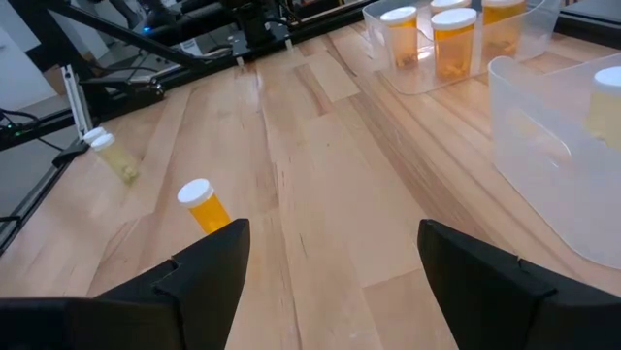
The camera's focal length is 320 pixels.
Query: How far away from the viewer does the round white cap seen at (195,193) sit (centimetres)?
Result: Somewhere near 23.7 cm.
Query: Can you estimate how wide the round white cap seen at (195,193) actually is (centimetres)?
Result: Around 2.6 cm across.
